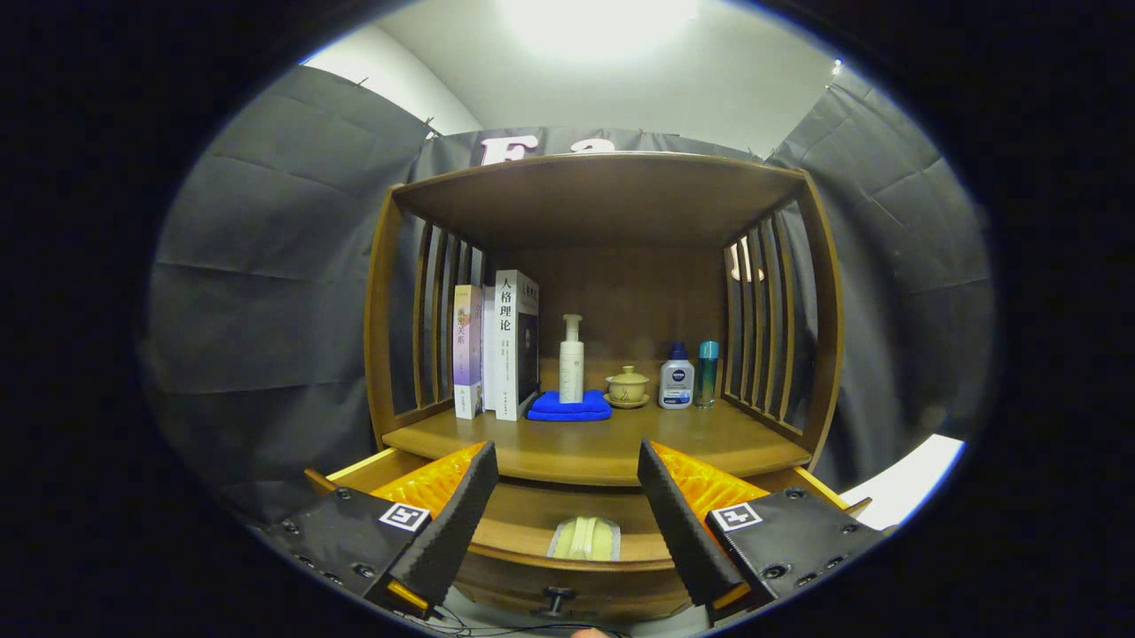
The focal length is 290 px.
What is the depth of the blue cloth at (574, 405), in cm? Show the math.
Real size ≈ 12.5 cm
Edges: (530, 407), (609, 405)
Size in the image = √((609 - 530)² + (407 - 405)²) = 79 px
Depth = focal length × real size / size in the image = 290 × 12.5 / 79 = 45.9 cm
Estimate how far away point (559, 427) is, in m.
0.41
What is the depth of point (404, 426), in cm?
34.3
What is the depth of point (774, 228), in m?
0.33
